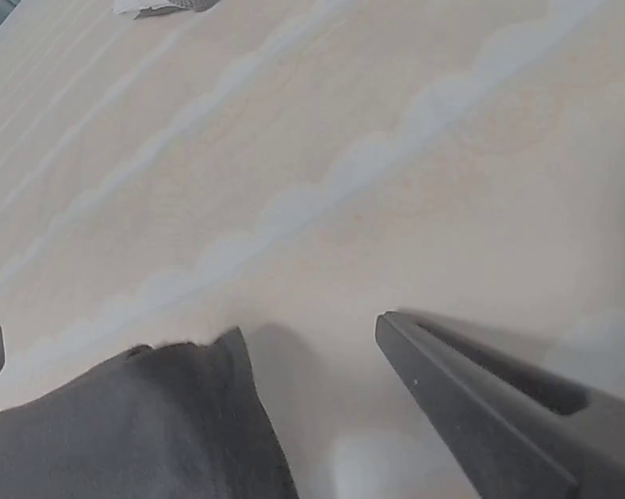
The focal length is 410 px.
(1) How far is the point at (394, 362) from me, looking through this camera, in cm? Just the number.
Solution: 10.4
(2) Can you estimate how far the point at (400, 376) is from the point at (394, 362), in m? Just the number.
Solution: 0.004
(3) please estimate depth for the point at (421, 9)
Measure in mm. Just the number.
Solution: 131
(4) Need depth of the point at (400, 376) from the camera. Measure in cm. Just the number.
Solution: 10.2
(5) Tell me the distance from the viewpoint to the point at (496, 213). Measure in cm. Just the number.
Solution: 10.5
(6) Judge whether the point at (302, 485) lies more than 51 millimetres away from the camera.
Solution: yes
